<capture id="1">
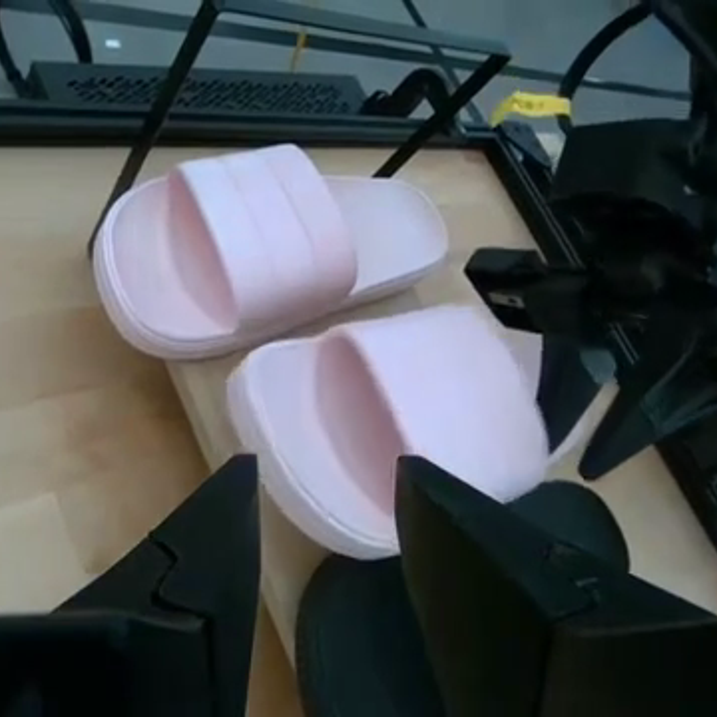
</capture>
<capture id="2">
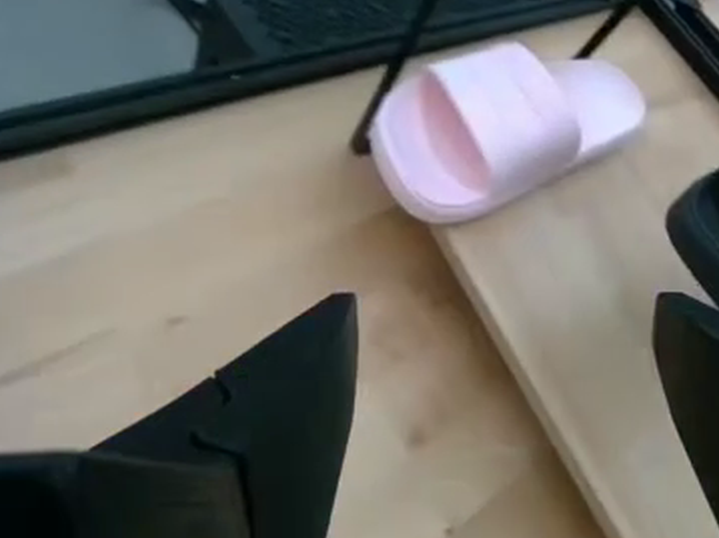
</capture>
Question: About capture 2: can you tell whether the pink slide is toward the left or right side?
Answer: Right

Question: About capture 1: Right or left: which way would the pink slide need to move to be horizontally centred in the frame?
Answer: Right

